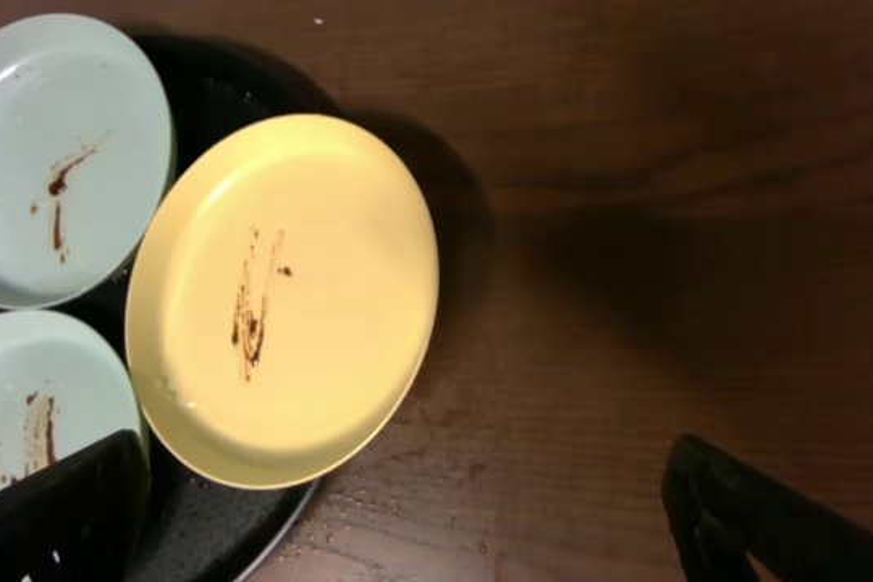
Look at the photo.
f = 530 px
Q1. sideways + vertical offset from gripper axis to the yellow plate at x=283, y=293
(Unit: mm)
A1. Left: 63 mm, down: 48 mm

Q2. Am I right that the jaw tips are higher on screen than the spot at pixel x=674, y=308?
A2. No

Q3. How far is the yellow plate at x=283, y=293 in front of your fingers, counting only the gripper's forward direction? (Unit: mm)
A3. 183 mm

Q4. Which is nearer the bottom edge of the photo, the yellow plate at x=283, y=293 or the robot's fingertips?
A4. The robot's fingertips

